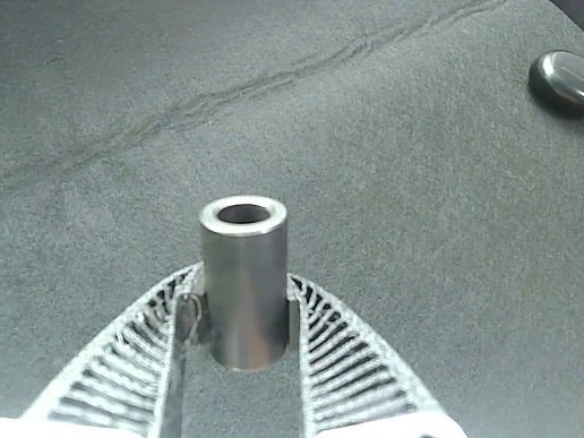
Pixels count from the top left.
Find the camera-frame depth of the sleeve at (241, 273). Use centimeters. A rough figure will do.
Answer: The sleeve at (241, 273) sits about 12 centimeters away.
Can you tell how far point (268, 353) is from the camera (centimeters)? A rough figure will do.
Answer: Somewhere near 13 centimeters.
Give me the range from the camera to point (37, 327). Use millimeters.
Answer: Around 235 millimeters.
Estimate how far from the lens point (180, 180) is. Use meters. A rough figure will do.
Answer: 0.29 meters, roughly.
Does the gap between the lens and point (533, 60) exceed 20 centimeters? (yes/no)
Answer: Yes
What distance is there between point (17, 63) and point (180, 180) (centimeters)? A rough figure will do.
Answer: Somewhere around 13 centimeters.
